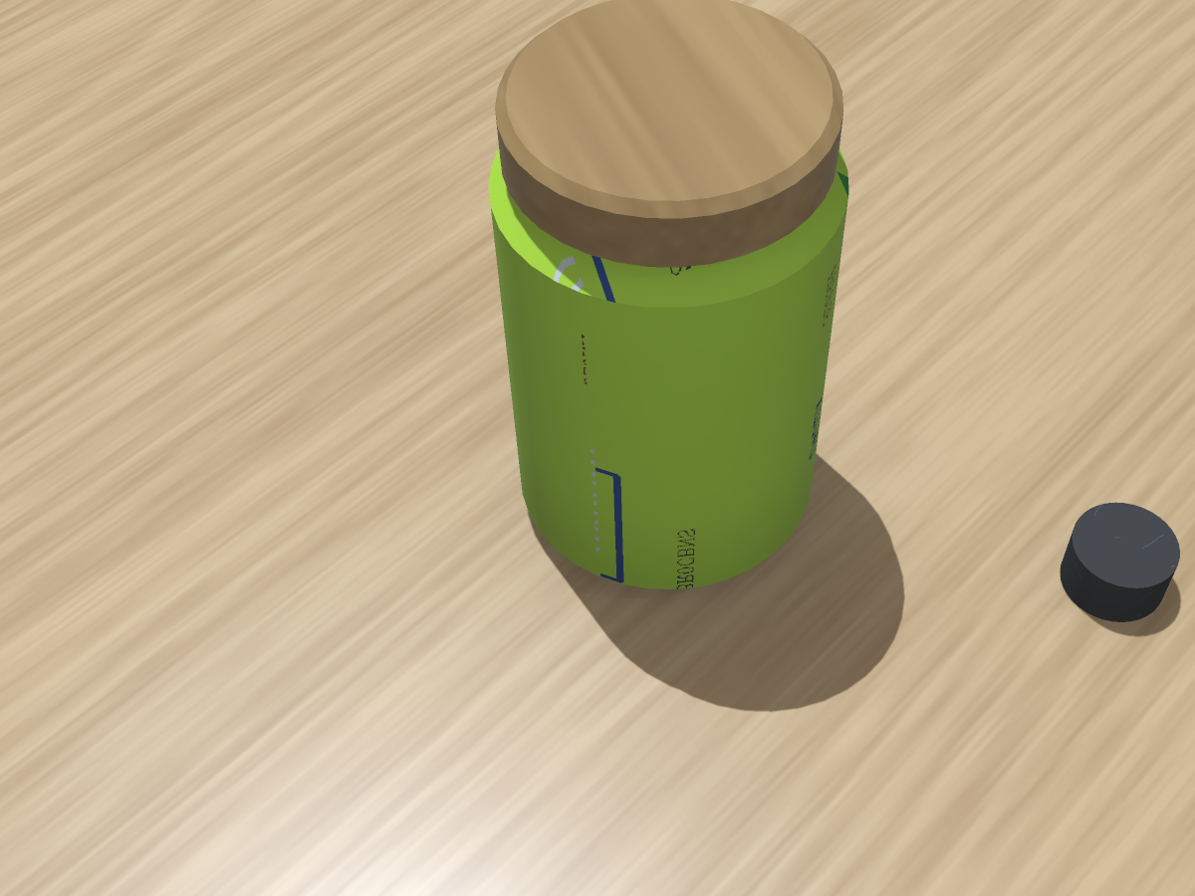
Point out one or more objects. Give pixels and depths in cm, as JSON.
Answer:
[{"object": "jar", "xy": [668, 282], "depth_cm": 26.5}]

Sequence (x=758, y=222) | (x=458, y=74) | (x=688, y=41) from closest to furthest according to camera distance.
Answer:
(x=758, y=222), (x=688, y=41), (x=458, y=74)

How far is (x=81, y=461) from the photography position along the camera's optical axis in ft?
1.205

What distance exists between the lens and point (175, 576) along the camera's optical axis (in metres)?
0.346

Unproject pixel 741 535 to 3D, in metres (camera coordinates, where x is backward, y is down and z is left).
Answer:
(-0.323, 0.018, -0.030)

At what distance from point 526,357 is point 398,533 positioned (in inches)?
2.85

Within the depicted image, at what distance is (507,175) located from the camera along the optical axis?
0.272 metres

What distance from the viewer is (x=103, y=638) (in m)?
0.336

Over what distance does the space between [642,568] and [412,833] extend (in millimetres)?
71

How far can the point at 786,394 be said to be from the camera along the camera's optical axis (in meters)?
0.296

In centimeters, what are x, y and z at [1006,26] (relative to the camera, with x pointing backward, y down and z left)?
(-46.1, -12.4, -12.1)

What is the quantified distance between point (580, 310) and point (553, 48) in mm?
48

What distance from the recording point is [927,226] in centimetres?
40.9

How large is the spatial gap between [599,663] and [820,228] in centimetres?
10.7

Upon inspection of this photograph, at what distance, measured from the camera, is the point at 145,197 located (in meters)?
0.425

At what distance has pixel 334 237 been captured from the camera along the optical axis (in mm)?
413

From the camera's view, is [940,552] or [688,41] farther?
[940,552]

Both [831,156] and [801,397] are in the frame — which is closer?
[831,156]
